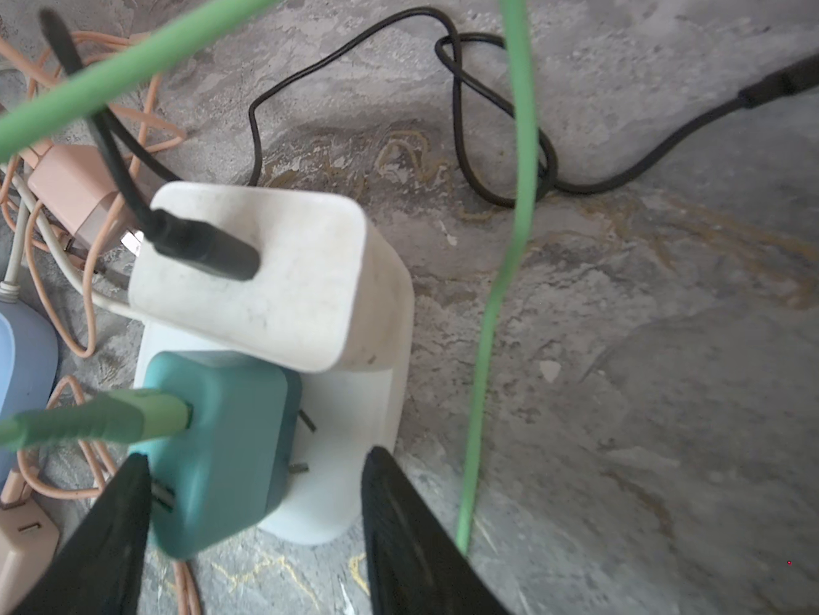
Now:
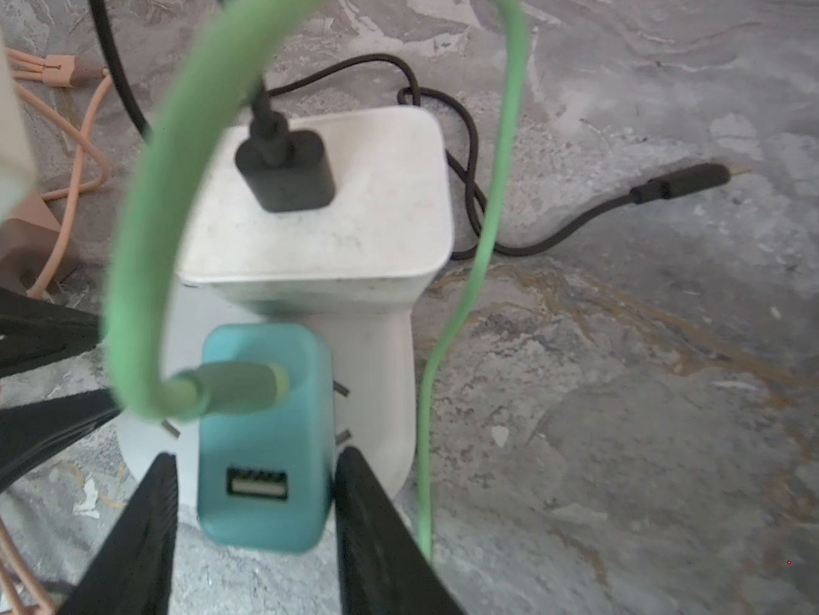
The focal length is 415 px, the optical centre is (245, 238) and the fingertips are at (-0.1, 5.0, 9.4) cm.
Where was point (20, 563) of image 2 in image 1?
[107, 455]
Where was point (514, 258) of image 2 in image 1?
[578, 195]
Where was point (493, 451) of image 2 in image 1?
[541, 386]
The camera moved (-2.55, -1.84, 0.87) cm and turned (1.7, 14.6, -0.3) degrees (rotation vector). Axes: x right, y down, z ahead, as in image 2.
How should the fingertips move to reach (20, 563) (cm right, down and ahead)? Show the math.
Match in image 1: (107, 455)
Lens distortion: small
Without the rotation = (107, 455) rotated by (-1.7, -14.6, 0.3) degrees = (-30, 500)
Disparity in y = 500 - 563 = -63 px
Pixels from centre = 500 - 238 = 262 px
Depth = (focal length · move down - pixels from centre · move ahead) / disparity = (415 · (-1.84) - 262 · 0.87) / (-63) = (-763.6 - 227.94) / (-63) = -991.54 / (-63) = 15.7 cm
Right of the camera ≈ -8.5 cm
Down from the camera ≈ 11.6 cm
Offset = (right, down, depth) - fingertips = (-8.5, 11.6, 15.7) - (-0.1, 5.0, 9.4) = (-8.4, 6.6, 6.3) cm
Would closing now pinch that exact spot? no
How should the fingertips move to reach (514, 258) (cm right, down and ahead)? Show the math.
Match in image 1: (578, 195)
Lens distortion: small
Without the rotation = (578, 195) rotated by (-1.7, -14.6, 0.3) degrees = (431, 214)
Disparity in x = 431 - 514 = -83 px
Pixels from centre = 431 - 245 = 186 px
Depth = (focal length · move right - pixels from centre · move ahead) / disparity = (415 · (-2.55) - 186 · 0.87) / (-83) = (-1058.25 - 161.82) / (-83) = -1220.07 / (-83) = 14.7 cm
Right of the camera = (x - centre x) · depth / focal length = (514 - 245) · 14.7 / 415 = 9.5 cm
Down from the camera = (y - centre y) · depth / focal length = (258 - 238) · 14.7 / 415 = 0.7 cm
Offset = (right, down, depth) - fingertips = (9.5, 0.7, 14.7) - (-0.1, 5.0, 9.4) = (9.6, -4.3, 5.3) cm
Would closing now pinch that exact spot? no
